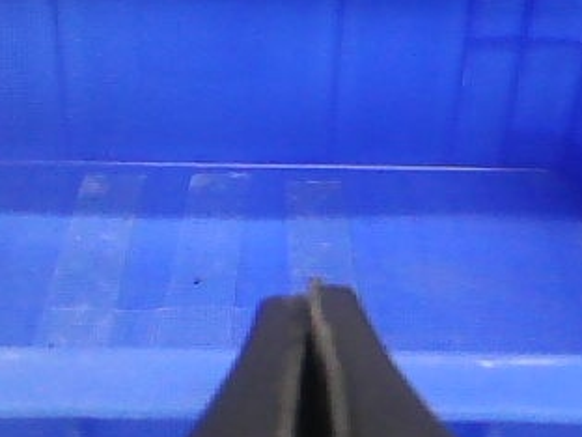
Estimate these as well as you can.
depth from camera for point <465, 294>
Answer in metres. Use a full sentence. The estimated depth of point <465, 294> from the camera is 0.40 metres.
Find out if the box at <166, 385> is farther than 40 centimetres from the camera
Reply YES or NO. NO
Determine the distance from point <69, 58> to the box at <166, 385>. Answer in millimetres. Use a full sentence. The Euclidean distance from point <69, 58> to the box at <166, 385> measures 313 millimetres.
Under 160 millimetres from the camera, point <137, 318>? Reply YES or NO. NO
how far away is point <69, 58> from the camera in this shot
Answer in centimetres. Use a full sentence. Measured from the camera, point <69, 58> is 43 centimetres away.
